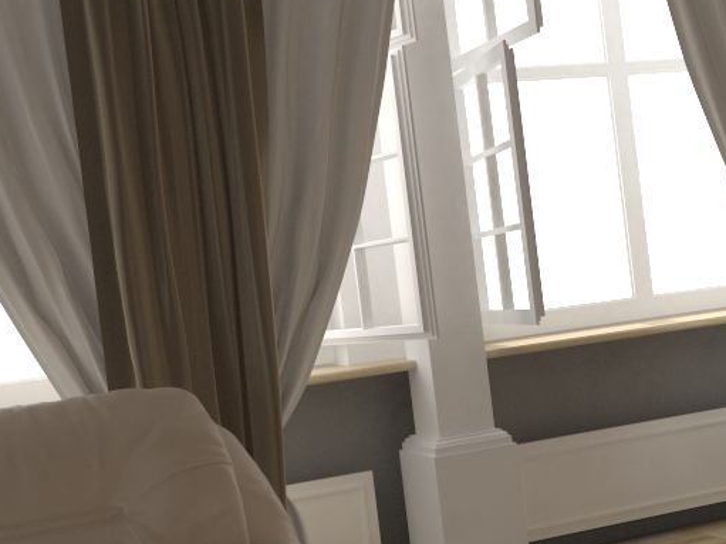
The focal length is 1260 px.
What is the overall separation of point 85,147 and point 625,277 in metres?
2.43

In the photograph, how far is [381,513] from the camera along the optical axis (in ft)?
14.4

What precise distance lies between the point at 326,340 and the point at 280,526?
5.35ft

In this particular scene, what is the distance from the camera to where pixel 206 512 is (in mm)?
2607

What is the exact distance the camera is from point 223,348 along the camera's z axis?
3.46 m

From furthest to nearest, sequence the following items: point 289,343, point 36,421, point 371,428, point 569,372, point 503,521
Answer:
point 569,372 → point 371,428 → point 503,521 → point 289,343 → point 36,421

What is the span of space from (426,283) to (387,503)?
3.06ft

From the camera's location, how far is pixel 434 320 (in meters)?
3.90

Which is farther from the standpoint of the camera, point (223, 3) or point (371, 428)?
point (371, 428)

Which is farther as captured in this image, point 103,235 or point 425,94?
point 425,94

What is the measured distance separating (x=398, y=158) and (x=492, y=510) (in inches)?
46.7

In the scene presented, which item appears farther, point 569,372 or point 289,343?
point 569,372

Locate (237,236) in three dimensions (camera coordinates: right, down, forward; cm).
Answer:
(-34, -10, 346)

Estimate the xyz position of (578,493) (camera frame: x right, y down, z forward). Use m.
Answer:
(0.78, 0.81, 4.55)

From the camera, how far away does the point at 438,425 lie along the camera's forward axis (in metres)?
4.10

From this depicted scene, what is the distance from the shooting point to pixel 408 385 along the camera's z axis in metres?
4.46

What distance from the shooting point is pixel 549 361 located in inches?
183

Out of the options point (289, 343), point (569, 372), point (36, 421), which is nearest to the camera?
point (36, 421)

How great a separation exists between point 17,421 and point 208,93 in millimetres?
1152

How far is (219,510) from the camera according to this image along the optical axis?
2.63 m

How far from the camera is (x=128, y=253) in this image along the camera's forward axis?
3266 mm

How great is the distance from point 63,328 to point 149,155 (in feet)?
1.69

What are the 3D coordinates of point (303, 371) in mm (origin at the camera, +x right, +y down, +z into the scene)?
(-169, 282, 3563)
